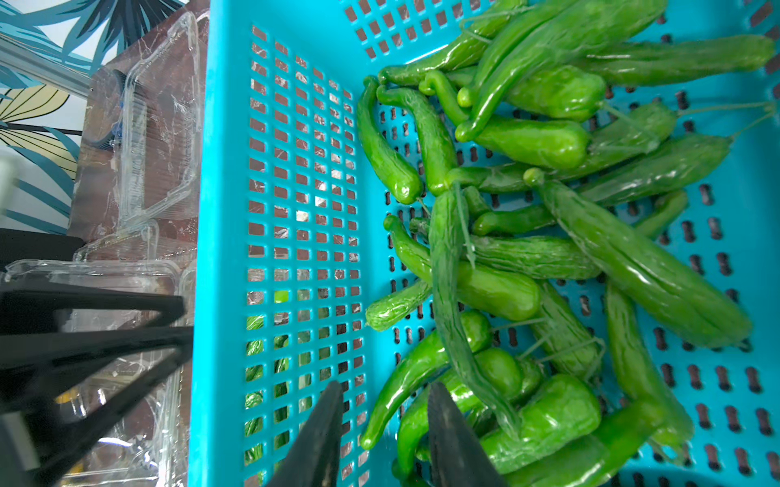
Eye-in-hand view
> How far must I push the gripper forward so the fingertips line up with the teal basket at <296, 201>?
0.091 meters.
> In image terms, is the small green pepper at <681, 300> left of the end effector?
No.
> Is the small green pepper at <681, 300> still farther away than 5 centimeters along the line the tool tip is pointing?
No.
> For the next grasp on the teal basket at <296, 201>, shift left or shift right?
Left.
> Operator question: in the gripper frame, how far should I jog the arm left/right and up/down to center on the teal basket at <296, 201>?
0.052 meters left, 0.034 meters up.
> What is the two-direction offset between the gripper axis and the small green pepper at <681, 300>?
0.115 meters right, 0.021 meters up.
